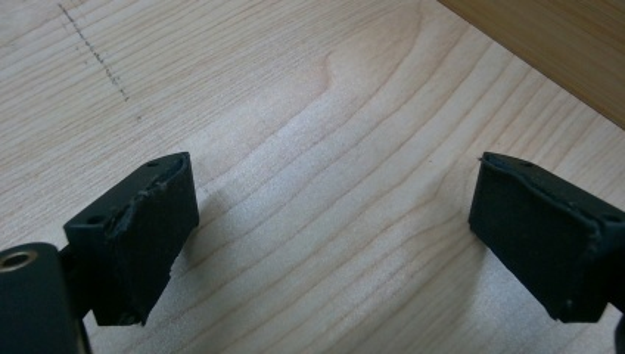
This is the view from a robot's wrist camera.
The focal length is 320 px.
Prompt: What's the depth to point (43, 210)?
Response: 10.0 centimeters.

Prompt: How far does the camera sit from point (395, 298)?
Response: 9.0 centimeters.

Prompt: From the camera, how far is point (189, 311)?
Response: 8.9 centimeters.

Prompt: Need the closer of point (381, 309) and point (105, 219) to the camera.
Response: Point (105, 219).

Prompt: How far away does point (202, 264) sit from the point where this was shot?
Response: 9.3 centimeters.

Prompt: Camera distance of point (478, 133)?
Response: 11.2 centimeters.

